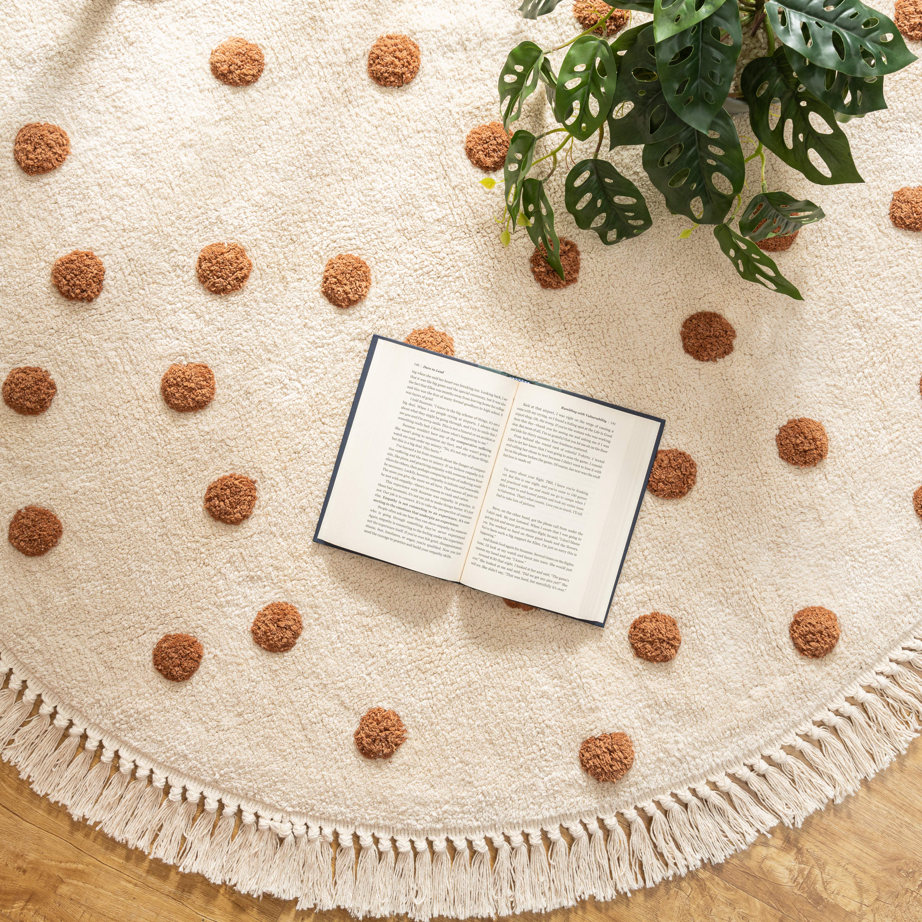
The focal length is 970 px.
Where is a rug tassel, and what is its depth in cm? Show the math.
Position in the image: (219, 845)
Opposite edges: (210, 881), (232, 799)
Span in the image = sqrt((232 - 210)**2 + (881 - 799)**2) = 85 px
True span ~ 8.2 cm
Distance = focal length * true span / span in the image = 970 * 8.2 / 85 = 93.6 cm
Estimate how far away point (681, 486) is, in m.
0.964
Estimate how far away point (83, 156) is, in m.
0.973
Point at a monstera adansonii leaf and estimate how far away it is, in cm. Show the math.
Position in the image: (800, 121)
Opposite edges: (749, 64), (844, 182)
Span in the image = sqrt((844 - 749)**2 + (182 - 64)**2) = 151 px
True span ~ 12.9 cm
Distance = focal length * true span / span in the image = 970 * 12.9 / 151 = 82.9 cm
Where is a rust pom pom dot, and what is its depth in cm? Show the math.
Position in the image: (223, 267)
Opposite edges: (195, 269), (252, 265)
Span in the image = sqrt((252 - 195)**2 + (269 - 265)**2) = 57 px
True span ~ 5.6 cm
Distance = focal length * true span / span in the image = 970 * 5.6 / 57 = 95.3 cm
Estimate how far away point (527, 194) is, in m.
0.892
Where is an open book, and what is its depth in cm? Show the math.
Position in the image: (488, 479)
Opposite edges: (344, 438), (634, 521)
Span in the image = sqrt((634 - 344)**2 + (521 - 438)**2) = 302 px
True span ~ 30.0 cm
Distance = focal length * true span / span in the image = 970 * 30.0 / 302 = 96.4 cm
